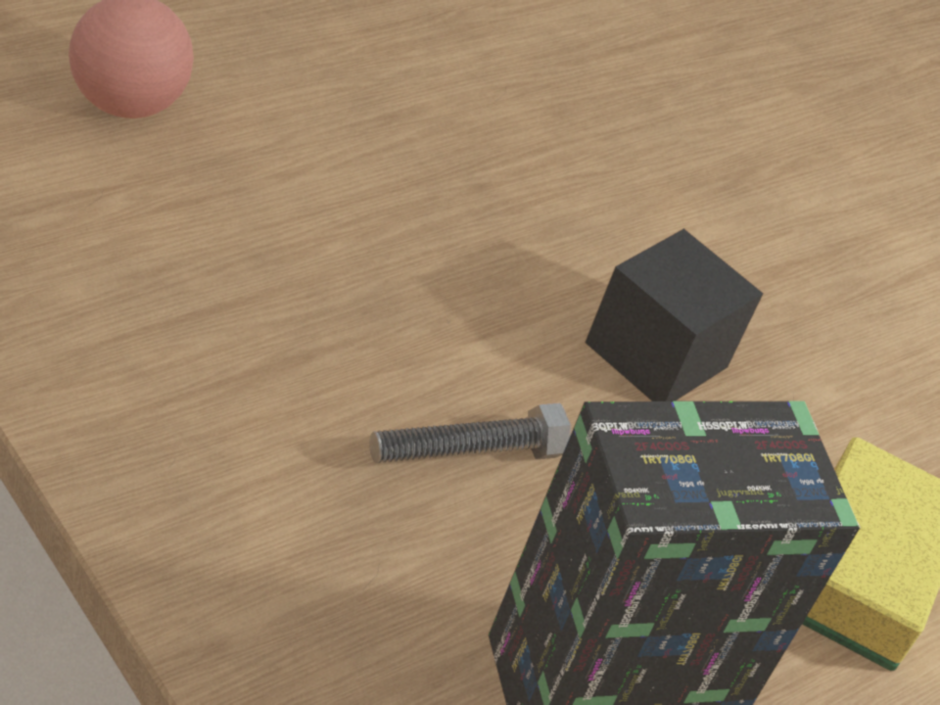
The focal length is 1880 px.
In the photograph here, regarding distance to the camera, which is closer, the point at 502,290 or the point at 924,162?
the point at 502,290

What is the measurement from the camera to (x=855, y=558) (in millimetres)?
886

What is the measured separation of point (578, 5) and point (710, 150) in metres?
0.148

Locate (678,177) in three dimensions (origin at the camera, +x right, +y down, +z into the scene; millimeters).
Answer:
(124, -104, 1117)

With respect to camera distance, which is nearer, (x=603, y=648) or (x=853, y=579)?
(x=603, y=648)

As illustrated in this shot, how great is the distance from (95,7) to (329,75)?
15.7 cm

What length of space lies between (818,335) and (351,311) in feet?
0.874

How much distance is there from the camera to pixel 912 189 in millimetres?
1164

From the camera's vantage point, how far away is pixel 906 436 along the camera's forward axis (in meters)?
1.007

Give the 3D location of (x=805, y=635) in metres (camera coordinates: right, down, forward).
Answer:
(0.159, 0.135, 0.893)

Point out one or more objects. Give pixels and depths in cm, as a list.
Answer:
- block (673,317): 94.4 cm
- box (672,555): 71.2 cm

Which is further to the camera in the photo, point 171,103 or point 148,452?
point 171,103

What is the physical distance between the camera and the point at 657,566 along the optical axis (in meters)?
0.715

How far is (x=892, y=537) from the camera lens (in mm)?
902

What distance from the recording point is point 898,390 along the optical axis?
103.1cm

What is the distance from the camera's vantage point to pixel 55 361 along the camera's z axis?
901 millimetres

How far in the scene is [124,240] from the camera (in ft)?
3.181

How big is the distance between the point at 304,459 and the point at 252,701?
0.140 m
